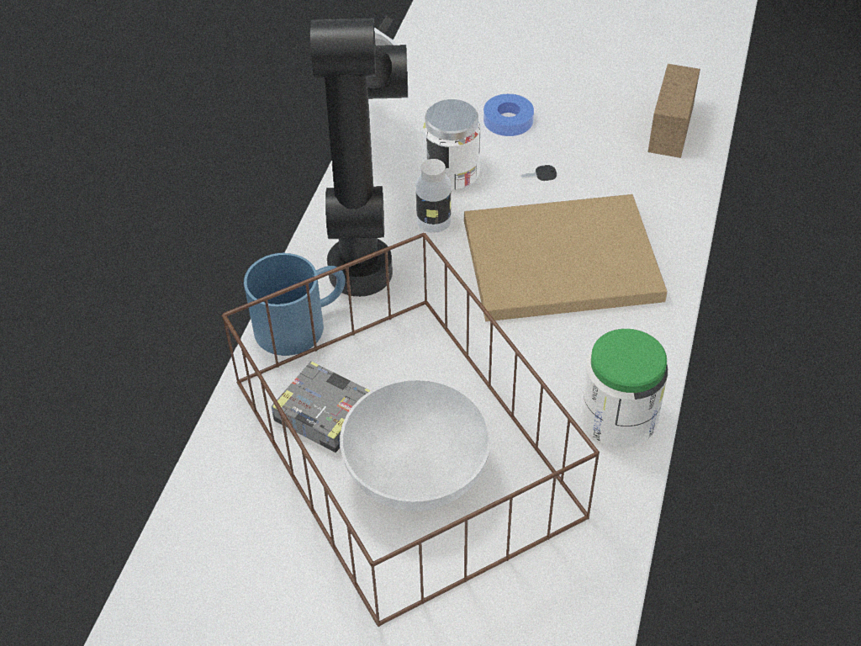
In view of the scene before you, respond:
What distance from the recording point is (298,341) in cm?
140.0

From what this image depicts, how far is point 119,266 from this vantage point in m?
2.365

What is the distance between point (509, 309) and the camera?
4.703 feet

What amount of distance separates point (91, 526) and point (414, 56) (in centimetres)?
92.2

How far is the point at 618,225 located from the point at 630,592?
1.657ft

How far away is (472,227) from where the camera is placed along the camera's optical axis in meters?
1.522

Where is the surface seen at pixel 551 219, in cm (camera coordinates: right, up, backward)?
(15.3, 13.1, -152.9)

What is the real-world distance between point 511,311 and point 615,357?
205 mm

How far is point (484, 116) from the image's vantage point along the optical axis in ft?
5.496

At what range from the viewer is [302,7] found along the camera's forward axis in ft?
9.621

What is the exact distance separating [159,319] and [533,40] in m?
0.912

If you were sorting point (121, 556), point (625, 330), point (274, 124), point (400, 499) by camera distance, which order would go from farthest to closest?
point (274, 124) → point (121, 556) → point (625, 330) → point (400, 499)

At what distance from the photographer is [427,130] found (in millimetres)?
1549

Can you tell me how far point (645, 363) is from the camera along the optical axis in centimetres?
125.6

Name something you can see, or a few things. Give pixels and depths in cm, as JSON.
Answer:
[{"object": "jar", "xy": [624, 387], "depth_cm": 124.2}, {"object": "box", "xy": [673, 110], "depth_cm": 159.3}]

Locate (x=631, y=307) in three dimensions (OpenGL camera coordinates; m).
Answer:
(0.243, 0.019, -1.457)

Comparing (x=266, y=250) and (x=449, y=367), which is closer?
(x=449, y=367)

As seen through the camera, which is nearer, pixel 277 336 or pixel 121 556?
pixel 277 336
